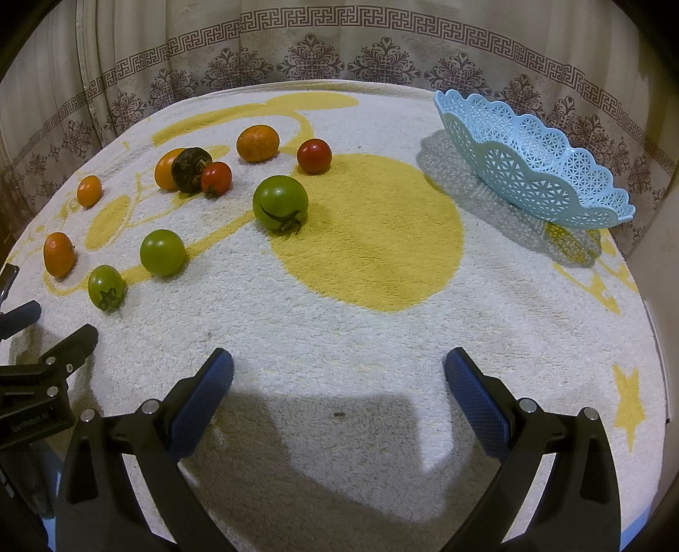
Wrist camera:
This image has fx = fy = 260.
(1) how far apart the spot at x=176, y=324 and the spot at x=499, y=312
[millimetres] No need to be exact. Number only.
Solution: 172
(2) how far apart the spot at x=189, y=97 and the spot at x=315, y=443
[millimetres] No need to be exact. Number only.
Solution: 724
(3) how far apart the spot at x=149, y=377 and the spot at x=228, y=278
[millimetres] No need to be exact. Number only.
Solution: 72
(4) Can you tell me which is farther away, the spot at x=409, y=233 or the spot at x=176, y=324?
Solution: spot at x=409, y=233
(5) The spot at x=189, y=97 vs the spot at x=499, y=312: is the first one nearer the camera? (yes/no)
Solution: no
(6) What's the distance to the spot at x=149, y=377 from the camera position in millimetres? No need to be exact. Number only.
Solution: 101
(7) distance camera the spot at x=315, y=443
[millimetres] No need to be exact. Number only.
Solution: 89
